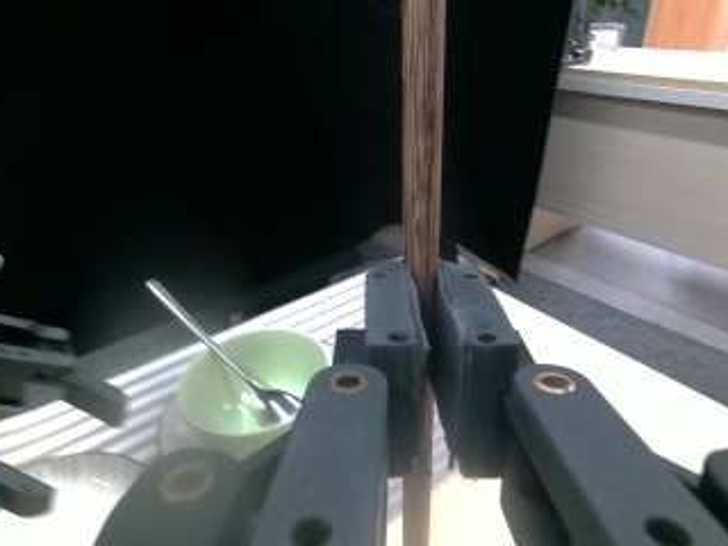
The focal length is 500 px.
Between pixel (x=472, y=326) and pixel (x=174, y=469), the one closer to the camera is pixel (x=174, y=469).
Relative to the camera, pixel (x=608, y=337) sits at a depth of 1.51 metres.
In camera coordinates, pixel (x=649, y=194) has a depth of 1.45 metres.
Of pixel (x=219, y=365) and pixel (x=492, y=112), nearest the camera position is pixel (x=219, y=365).
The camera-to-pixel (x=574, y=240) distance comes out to 2.07 metres.
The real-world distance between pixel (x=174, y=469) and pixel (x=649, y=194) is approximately 1.66 metres.
